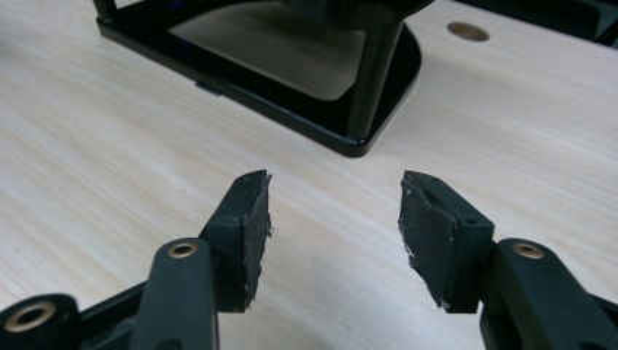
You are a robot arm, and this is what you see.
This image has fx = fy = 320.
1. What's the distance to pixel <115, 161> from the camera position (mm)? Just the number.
195
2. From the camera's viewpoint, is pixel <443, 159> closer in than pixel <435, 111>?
yes
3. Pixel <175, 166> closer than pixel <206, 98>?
yes
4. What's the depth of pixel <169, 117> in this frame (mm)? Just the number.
225
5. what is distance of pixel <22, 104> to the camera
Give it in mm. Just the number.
219
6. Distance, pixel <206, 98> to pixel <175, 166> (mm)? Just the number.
70
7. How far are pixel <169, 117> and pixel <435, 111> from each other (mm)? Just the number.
207
